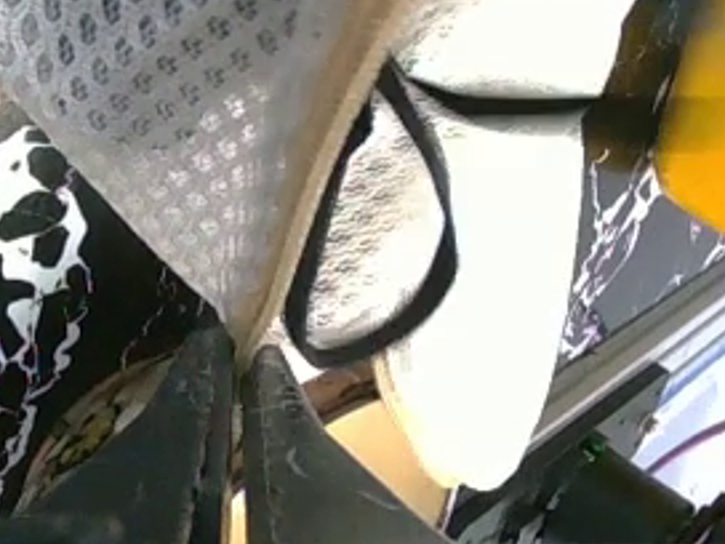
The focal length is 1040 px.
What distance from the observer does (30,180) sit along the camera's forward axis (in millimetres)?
208

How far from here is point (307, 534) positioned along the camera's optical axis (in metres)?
0.080

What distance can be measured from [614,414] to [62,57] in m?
0.515

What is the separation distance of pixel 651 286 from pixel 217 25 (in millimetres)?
498

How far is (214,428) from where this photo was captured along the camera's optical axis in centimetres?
10.6

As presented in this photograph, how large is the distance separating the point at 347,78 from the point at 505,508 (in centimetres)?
46.1

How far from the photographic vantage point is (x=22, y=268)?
21.9 cm

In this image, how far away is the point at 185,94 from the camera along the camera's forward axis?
0.089 meters

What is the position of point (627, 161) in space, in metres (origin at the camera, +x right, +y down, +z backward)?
(0.110, -0.047, -0.445)

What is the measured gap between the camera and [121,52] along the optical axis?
0.089 metres

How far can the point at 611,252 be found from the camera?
19.06 inches

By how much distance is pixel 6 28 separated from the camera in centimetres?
9.5

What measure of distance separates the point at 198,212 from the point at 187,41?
0.021 metres

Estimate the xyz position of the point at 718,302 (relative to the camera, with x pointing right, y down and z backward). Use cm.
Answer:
(21.5, 1.8, -65.9)

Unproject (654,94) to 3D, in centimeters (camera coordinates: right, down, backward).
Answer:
(11.7, -7.2, -43.0)

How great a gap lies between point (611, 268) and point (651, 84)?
10.2cm

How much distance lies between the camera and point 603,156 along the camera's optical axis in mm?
425
